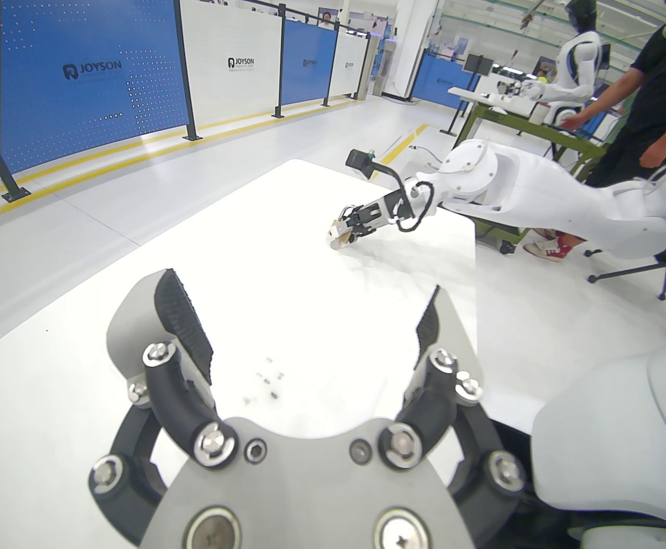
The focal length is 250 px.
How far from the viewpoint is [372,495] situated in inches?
1.92

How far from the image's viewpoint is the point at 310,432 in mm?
276

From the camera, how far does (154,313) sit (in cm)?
7.9

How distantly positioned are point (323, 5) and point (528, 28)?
3684 millimetres

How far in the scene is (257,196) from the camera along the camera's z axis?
2.010 ft

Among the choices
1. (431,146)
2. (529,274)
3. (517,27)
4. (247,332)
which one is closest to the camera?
(247,332)

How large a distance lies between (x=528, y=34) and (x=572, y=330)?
18.625ft

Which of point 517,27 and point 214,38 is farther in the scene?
point 517,27

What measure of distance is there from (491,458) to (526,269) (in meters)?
2.190

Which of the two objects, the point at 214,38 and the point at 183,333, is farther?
the point at 214,38

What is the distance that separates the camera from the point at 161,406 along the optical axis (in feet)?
0.220

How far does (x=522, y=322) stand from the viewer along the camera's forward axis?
133.9 centimetres

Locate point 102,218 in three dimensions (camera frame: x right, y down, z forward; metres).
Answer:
(-1.237, -0.344, 1.390)

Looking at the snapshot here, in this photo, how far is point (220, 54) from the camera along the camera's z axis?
2206 mm

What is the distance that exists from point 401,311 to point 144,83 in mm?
2523

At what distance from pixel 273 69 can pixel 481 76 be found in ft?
11.205

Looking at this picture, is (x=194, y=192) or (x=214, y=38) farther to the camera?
(x=214, y=38)

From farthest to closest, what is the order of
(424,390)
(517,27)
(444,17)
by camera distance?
(444,17), (517,27), (424,390)

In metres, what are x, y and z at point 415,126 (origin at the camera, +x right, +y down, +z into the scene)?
(1.695, -2.528, 4.058)

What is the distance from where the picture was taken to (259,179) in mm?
674

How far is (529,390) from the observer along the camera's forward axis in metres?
1.053

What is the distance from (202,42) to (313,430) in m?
2.967

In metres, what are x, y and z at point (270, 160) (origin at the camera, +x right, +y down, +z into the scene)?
(-0.412, -1.096, 2.315)
